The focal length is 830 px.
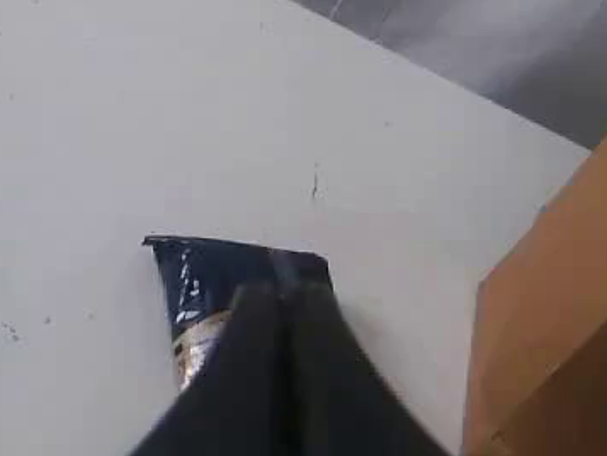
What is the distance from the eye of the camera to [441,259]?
0.54 metres

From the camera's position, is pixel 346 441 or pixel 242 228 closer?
pixel 346 441

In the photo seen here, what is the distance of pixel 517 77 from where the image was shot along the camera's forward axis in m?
0.86

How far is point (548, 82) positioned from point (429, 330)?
46.5cm

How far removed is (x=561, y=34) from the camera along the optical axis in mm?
823

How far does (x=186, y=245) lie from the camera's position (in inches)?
15.09

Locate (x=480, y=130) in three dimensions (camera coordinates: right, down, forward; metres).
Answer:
(0.152, -0.084, 0.720)

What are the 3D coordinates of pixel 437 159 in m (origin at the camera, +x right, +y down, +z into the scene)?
(0.102, -0.053, 0.640)

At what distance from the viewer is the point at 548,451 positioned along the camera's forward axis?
40.0 centimetres

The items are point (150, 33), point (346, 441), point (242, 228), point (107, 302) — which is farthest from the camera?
point (150, 33)

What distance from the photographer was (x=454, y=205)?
59.8cm

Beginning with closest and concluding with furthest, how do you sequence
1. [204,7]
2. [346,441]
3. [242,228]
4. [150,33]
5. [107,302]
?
1. [346,441]
2. [107,302]
3. [242,228]
4. [150,33]
5. [204,7]

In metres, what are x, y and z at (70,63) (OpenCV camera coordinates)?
(-0.138, -0.097, 0.485)

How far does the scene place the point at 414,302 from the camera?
19.25 inches

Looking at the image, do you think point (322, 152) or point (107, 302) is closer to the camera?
point (107, 302)

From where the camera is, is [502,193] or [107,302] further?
[502,193]

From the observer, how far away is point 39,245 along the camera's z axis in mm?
372

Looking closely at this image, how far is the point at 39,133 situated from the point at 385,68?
36.6 cm

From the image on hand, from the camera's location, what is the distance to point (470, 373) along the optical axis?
464mm

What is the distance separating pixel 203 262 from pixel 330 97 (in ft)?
0.92

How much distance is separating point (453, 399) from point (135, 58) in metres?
0.28

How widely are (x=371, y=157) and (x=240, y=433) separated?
514 millimetres
